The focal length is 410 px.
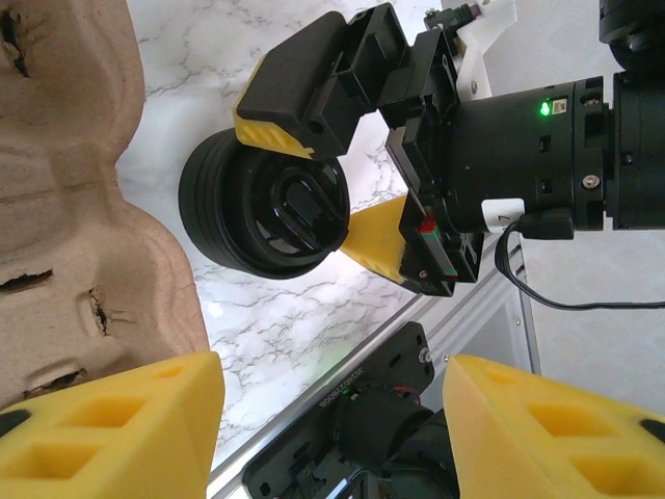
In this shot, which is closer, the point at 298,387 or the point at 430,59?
the point at 430,59

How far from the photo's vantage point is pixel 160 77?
22.1cm

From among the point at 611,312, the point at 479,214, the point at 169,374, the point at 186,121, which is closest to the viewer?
the point at 169,374

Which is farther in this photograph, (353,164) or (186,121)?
(353,164)

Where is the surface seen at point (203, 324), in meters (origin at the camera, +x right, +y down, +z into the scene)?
(-0.053, 0.032, 0.167)

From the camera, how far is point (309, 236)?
0.22 meters

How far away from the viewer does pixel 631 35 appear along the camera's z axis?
127 millimetres

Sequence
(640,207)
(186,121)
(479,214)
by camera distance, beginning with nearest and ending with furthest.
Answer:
1. (640,207)
2. (479,214)
3. (186,121)

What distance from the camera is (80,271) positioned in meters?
0.17

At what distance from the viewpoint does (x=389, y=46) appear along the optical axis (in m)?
0.16

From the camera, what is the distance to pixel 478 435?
2.92 inches

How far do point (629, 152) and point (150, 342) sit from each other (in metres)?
0.19

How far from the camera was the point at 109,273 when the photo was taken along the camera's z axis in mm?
168

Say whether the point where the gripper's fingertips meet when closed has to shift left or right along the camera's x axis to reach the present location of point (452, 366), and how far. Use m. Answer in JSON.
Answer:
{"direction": "right", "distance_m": 0.026}

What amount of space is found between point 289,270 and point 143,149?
0.337ft

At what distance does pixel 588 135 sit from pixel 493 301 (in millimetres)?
370

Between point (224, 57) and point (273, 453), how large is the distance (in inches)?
10.33

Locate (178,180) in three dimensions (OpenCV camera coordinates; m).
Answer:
(-0.087, -0.039, 0.232)

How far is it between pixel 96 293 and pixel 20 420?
124 millimetres

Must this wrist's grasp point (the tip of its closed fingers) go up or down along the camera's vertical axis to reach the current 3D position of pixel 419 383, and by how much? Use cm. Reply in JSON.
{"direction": "down", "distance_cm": 9.8}

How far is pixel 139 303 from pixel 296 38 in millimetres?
125

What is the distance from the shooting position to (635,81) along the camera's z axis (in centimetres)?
13.0

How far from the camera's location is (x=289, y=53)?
0.16 meters

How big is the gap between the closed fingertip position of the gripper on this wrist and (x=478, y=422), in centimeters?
3.4

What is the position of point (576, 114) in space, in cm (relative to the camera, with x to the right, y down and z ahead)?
(8.3, -4.5, 13.6)

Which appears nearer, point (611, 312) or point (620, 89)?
point (620, 89)

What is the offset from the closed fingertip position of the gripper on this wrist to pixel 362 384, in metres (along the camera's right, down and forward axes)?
(0.024, 0.080, 0.232)
